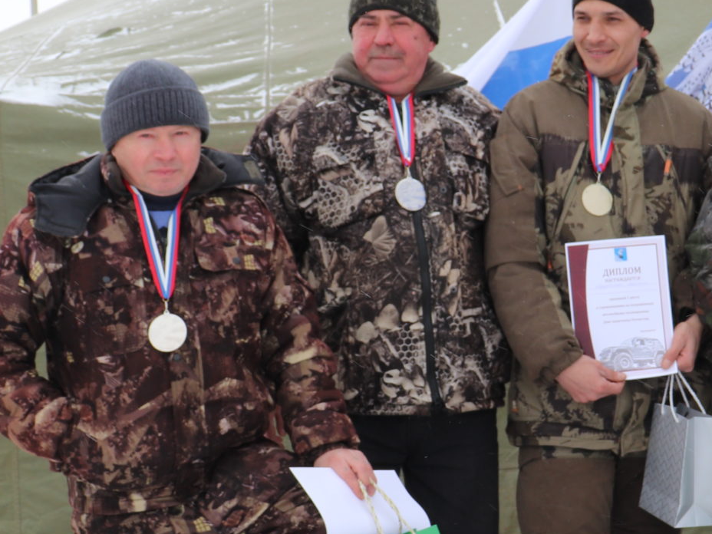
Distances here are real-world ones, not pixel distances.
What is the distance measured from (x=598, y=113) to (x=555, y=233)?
0.25m

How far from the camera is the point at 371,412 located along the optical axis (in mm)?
2619

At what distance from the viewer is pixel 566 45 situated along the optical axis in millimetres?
2659

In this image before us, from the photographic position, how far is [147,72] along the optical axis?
2.34m

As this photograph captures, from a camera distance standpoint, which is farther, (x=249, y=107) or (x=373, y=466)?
(x=249, y=107)

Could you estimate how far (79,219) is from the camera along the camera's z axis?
2285mm

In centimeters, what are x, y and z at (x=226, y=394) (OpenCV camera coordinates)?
(-22, 22, 233)

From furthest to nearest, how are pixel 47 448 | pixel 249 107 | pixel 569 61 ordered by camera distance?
pixel 249 107
pixel 569 61
pixel 47 448

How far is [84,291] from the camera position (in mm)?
2303

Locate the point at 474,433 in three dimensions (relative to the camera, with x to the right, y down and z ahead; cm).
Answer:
(24, 33, 265)

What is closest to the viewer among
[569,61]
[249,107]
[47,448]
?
[47,448]

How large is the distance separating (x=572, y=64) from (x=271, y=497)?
1.05 m

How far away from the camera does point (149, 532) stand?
2.28 metres

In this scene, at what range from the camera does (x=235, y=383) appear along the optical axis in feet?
7.70

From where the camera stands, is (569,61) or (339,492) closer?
(339,492)

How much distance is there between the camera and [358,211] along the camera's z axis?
2.60 metres

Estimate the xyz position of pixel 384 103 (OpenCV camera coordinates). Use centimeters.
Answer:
(6, -32, 266)

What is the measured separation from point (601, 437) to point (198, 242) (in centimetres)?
85

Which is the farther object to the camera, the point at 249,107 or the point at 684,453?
the point at 249,107

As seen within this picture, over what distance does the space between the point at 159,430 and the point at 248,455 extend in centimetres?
16

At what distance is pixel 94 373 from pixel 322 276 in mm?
520

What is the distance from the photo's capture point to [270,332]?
240 cm

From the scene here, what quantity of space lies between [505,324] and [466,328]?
80mm
